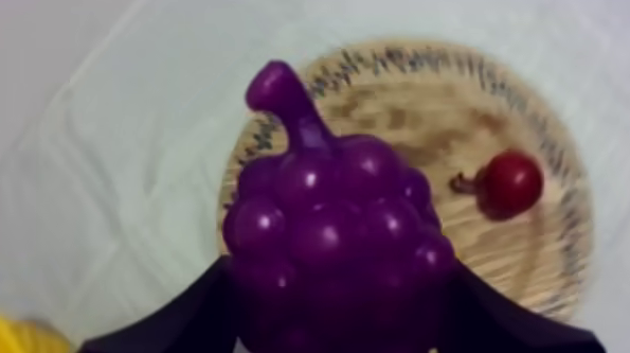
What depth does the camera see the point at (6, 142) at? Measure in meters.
Close to 0.403 meters.
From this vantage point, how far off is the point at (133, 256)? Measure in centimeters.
I'd say 35.9 centimeters.
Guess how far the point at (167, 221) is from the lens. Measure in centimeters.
The point at (167, 221) sits about 36.3 centimeters away.
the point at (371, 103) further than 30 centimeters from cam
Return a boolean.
true
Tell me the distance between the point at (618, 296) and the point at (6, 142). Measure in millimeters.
The distance is about 689 millimeters.
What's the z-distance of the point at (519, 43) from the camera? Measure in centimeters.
I'd say 35.7 centimeters.
